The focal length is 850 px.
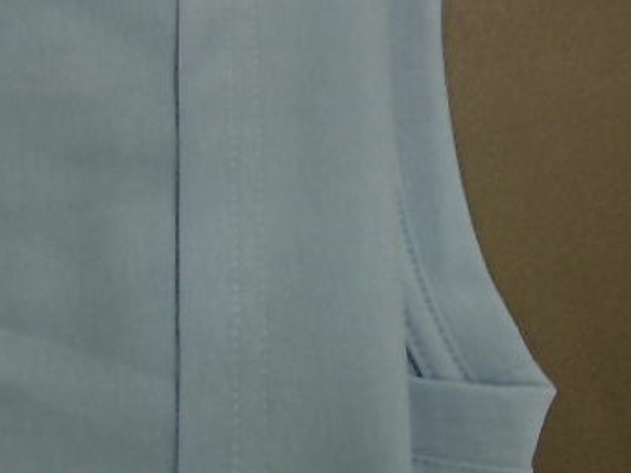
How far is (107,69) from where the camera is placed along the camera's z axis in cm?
21.0

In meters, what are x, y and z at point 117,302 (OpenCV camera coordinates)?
(-0.046, 0.015, 0.193)

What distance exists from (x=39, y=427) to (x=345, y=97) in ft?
0.347

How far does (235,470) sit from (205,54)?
0.100 m

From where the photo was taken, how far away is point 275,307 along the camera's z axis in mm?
194

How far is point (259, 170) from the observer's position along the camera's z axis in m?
0.203

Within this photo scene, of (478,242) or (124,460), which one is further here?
(478,242)

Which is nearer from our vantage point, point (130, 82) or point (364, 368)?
point (364, 368)

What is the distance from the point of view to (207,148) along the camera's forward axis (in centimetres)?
20.4

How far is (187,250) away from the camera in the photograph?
7.73 inches

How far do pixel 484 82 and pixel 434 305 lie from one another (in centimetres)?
5.9

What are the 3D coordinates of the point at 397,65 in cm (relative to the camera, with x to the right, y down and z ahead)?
(2.0, -4.2, 21.6)

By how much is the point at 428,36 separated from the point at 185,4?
0.203ft

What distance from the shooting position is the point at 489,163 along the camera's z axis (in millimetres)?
212

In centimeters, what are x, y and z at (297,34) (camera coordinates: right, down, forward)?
(-0.5, -5.0, 21.5)

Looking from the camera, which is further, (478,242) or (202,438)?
(478,242)

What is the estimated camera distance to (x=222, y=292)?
0.194 meters

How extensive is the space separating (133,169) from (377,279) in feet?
0.209

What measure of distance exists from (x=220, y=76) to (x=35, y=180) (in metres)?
0.052

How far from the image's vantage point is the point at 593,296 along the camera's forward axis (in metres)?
0.204

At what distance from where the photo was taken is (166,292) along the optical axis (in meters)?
0.195
